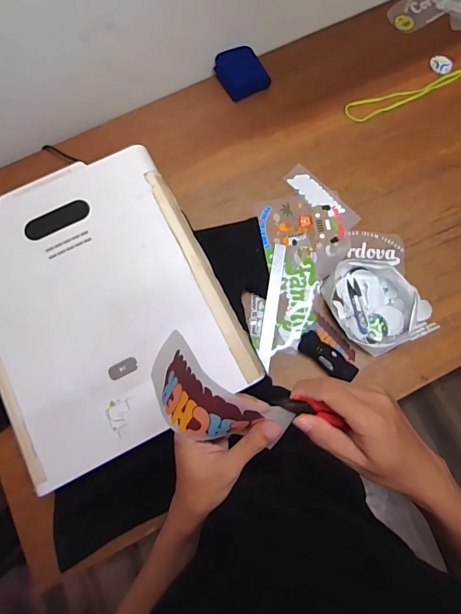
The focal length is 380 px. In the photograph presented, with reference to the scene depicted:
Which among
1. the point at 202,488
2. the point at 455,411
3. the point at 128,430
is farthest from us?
the point at 455,411

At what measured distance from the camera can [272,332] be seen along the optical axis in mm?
805

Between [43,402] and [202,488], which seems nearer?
[202,488]

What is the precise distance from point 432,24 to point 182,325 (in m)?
1.06

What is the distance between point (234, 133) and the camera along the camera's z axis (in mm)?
947

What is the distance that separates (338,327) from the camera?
2.637 feet

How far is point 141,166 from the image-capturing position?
27.99 inches

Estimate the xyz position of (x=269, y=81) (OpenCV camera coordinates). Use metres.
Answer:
(0.098, -0.573, 0.965)

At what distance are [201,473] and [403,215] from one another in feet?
2.53

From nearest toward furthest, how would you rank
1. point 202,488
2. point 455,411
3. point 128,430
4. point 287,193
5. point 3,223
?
point 202,488 < point 128,430 < point 3,223 < point 287,193 < point 455,411

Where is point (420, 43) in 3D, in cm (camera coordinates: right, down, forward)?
(50.1, -69.7, 100.4)

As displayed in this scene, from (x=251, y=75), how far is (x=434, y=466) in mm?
963

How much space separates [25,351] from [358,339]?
622 millimetres

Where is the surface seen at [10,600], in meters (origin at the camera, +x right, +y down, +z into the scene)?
(-0.825, 1.100, 1.425)

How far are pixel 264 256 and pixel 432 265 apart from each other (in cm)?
36.9

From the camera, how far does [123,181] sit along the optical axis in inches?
27.19

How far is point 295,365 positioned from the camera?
2.584 feet

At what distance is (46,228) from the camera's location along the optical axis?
68.4 cm

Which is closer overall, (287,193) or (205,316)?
(205,316)

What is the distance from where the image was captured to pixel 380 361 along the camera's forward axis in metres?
0.78

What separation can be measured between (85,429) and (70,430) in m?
0.02

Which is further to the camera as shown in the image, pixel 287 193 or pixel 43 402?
pixel 287 193

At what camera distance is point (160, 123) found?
956mm
